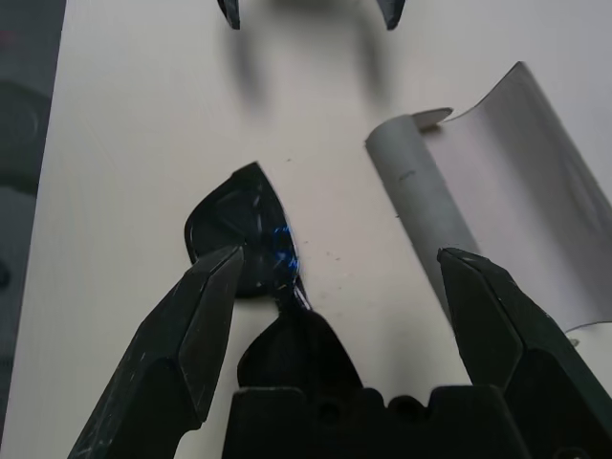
- Pick the nearer of point 469,301 and point 408,314.
- Point 469,301
- Pick the nearer of point 301,168 and point 55,439.
- Point 55,439
- Pick the nearer of point 247,333 and point 545,188.
- Point 247,333
- Report the depth value at point 535,186.
- 22.7 cm
- What's the 3D distance point 301,168 to point 535,186?
- 14.3 cm
- distance from point 55,439 to point 545,188?
- 27.7 cm
